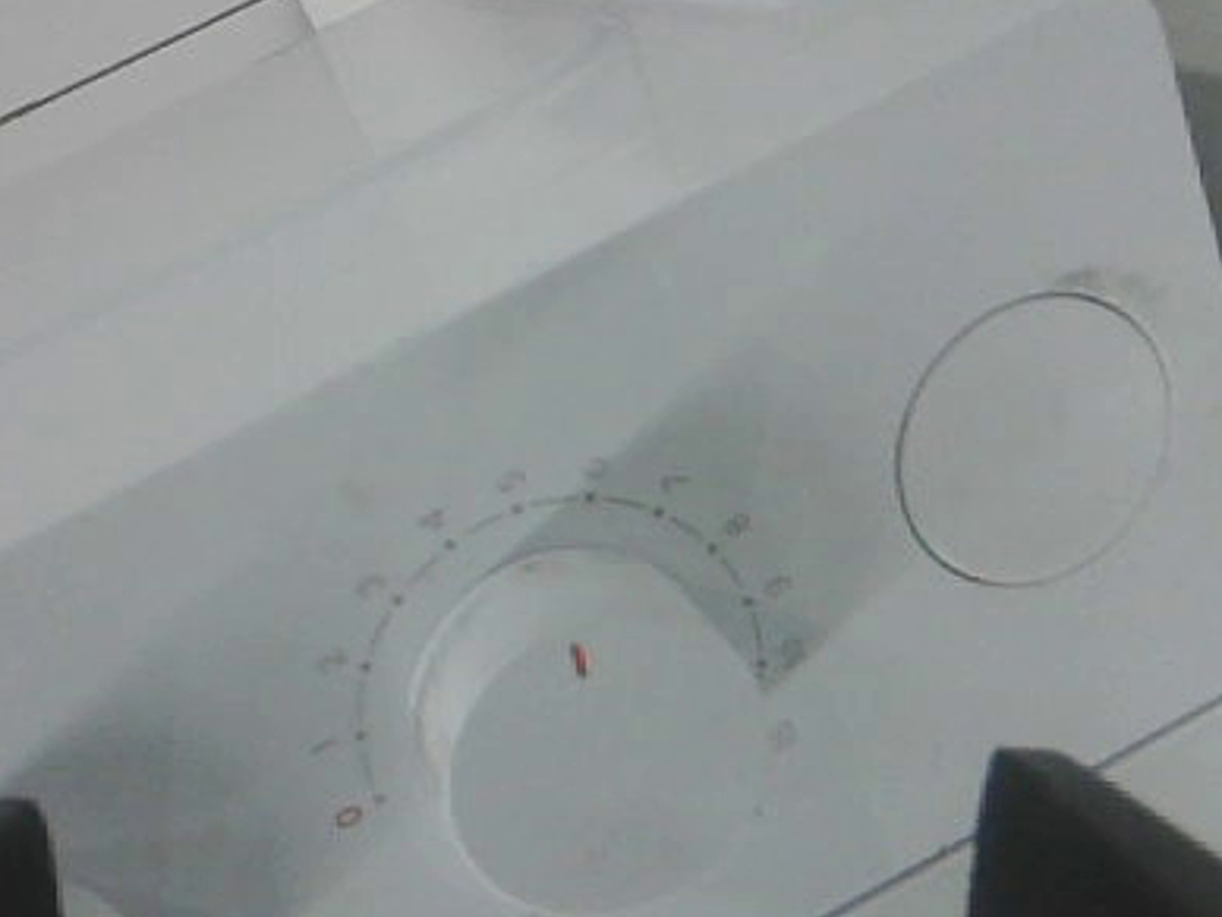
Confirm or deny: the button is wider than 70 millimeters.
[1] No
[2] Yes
[1]
